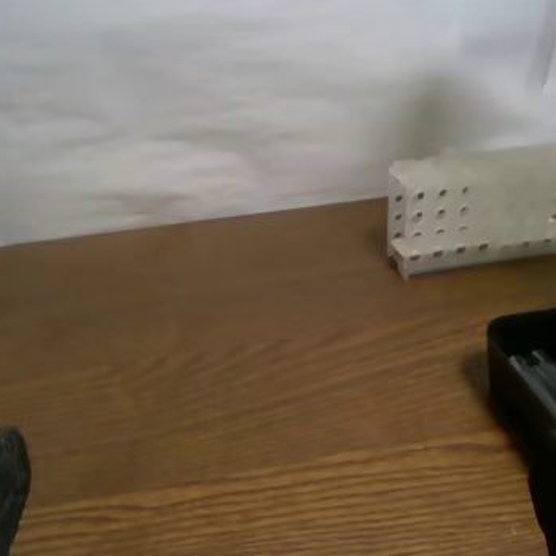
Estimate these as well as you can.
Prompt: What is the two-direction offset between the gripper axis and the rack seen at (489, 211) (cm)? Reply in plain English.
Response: Go 18.2 centimetres right and 8.4 centimetres down.

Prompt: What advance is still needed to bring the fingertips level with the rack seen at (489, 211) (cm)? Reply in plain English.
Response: About 37.5 centimetres along the axis.

